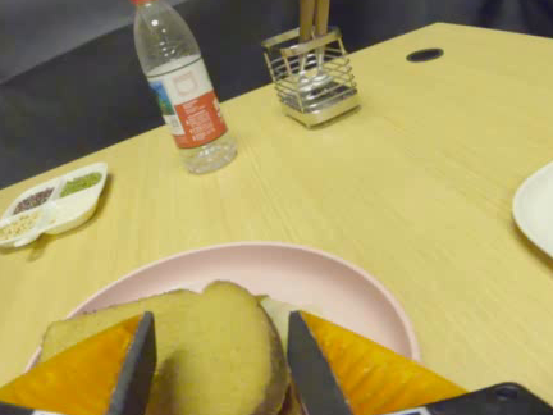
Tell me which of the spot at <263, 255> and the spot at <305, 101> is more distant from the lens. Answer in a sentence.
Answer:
Between the spot at <305, 101> and the spot at <263, 255>, the one that lies farther from the camera is the spot at <305, 101>.
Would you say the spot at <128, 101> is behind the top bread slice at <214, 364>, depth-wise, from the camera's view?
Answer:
yes
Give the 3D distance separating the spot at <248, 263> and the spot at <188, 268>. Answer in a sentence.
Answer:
The spot at <188, 268> lies at a distance from the spot at <248, 263> of about 4.0 cm.
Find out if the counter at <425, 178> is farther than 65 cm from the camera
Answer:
no
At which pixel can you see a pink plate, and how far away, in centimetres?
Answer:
<348, 293>, 21.2 cm
